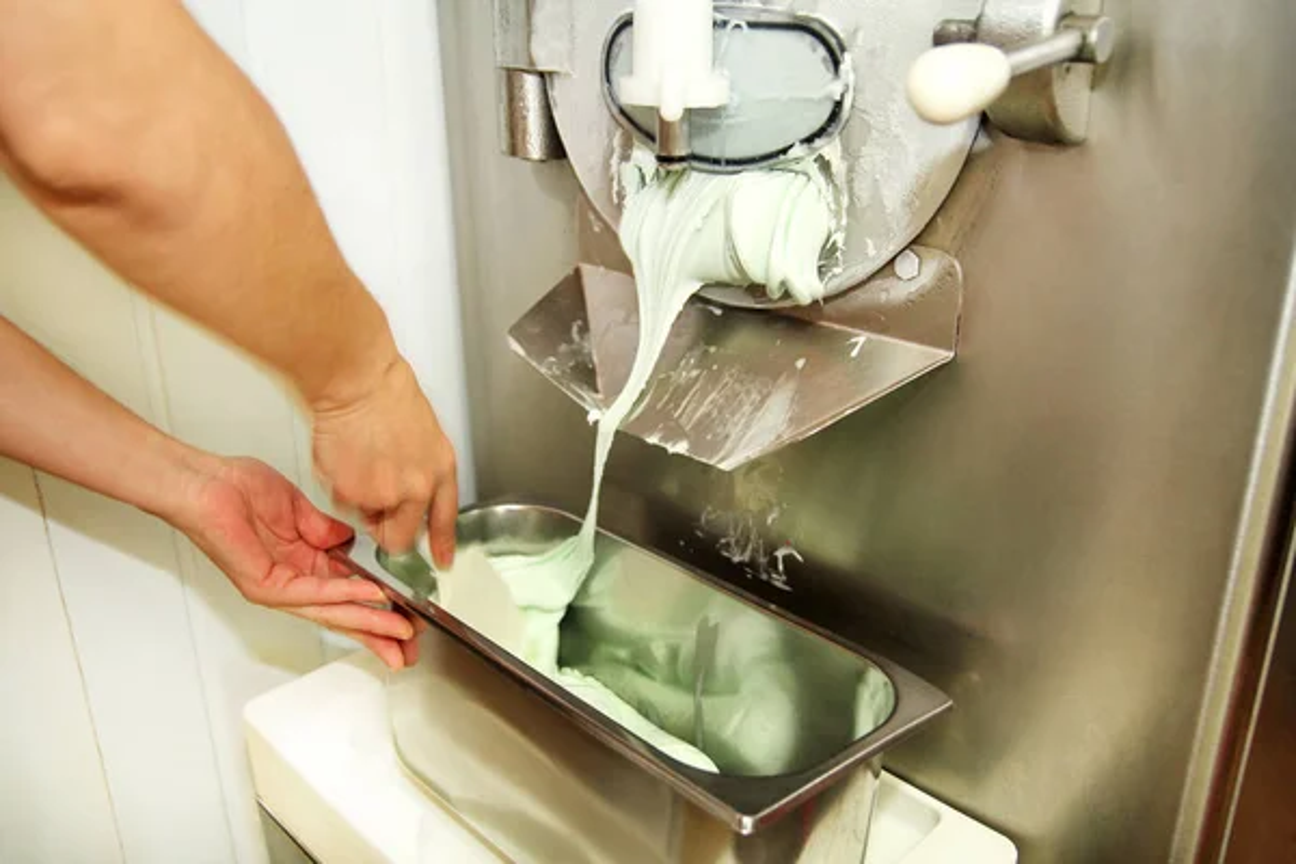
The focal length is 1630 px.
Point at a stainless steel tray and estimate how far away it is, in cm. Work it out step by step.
Position in the image: (670, 633)
Opposite edges: (359, 538), (882, 750)
Span in pixels = sqrt((882 - 359)^2 + (750 - 538)^2) = 564 px
Physical span: about 33.1 cm
Distance = focal length * physical span / span in pixels = 1630 * 33.1 / 564 = 95.7 cm
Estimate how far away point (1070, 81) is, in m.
0.771
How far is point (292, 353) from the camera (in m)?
0.838
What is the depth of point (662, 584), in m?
1.002
